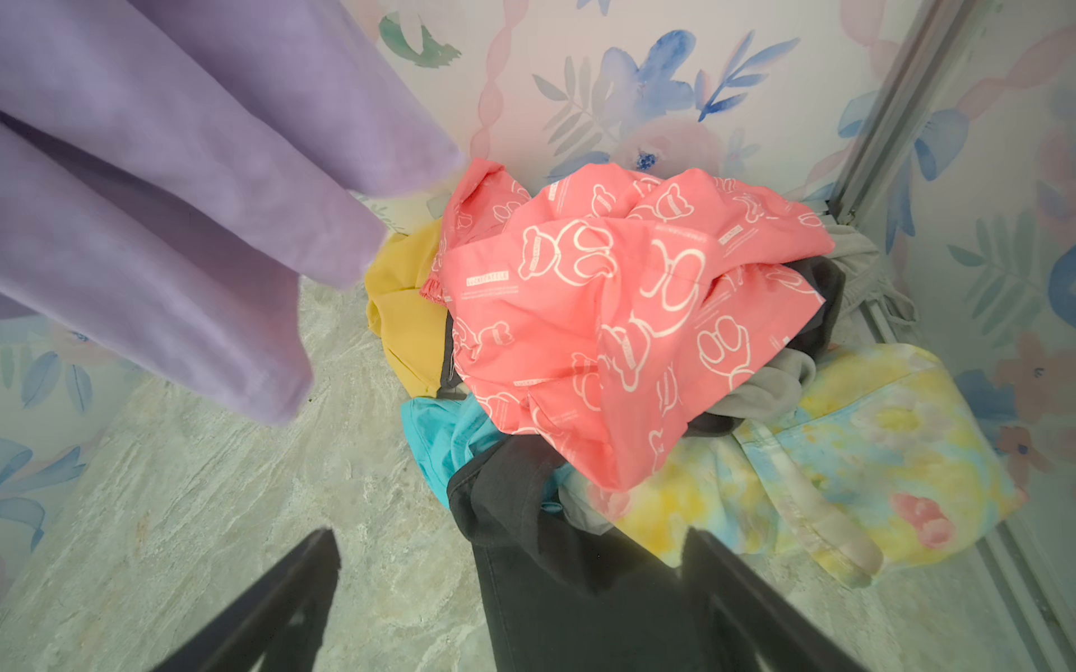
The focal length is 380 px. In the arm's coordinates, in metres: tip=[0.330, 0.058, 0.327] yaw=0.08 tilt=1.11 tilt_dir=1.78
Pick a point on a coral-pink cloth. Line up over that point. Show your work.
Coral-pink cloth: at (622, 297)
Spot straight below the gripper: (585, 595)
Offset right in the picture ≈ 0.047 m
Offset up in the picture ≈ 0.114 m
Picture right, in the arm's axes = (cos(yaw), sin(yaw)) = (cos(0.08), sin(0.08)) = (0.997, 0.080)
Picture up, in the arm's axes = (-sin(yaw), cos(yaw)) = (-0.080, 0.997)
Move = offset right × picture right + offset up × picture up = 0.047 × (0.997, 0.080) + 0.114 × (-0.080, 0.997) = (0.038, 0.117) m
New position = tip + move = (0.330, 0.058) + (0.038, 0.117) = (0.368, 0.175) m
Length of the move = √(0.038² + 0.117²) = 0.123 m
Lined up before moving (within 0.02 m)? 0.123 ≥ 0.02, so no
